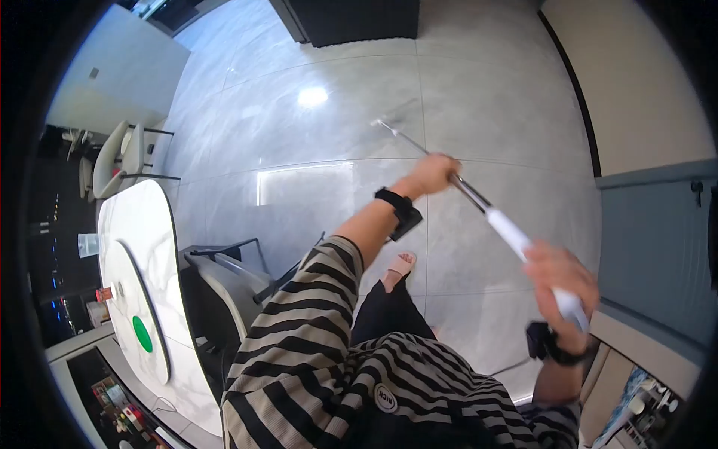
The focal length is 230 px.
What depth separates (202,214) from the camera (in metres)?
1.290

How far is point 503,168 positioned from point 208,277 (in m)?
1.470

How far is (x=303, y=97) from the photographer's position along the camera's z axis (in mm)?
1181

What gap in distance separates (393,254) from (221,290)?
0.855m

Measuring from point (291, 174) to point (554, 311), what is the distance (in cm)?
131.2

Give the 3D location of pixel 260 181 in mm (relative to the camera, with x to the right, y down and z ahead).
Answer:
(-698, -345, 1240)

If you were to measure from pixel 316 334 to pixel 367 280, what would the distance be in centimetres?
107.2

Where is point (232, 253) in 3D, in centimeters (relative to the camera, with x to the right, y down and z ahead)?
(-90.3, 9.9, 125.0)

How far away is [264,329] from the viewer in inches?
7.71

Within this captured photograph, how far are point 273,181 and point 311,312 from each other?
4.036 ft

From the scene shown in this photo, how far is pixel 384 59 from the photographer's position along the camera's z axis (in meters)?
1.112

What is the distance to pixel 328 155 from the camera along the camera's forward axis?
3.891 feet

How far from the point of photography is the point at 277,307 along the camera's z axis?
21.7cm

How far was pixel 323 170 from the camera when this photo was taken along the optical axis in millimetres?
1198

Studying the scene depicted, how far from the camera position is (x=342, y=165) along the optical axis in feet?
3.899

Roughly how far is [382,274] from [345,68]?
126.8 centimetres

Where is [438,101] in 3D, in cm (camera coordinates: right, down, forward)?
(35.4, -77.7, 111.0)

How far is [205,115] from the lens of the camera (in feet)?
3.967
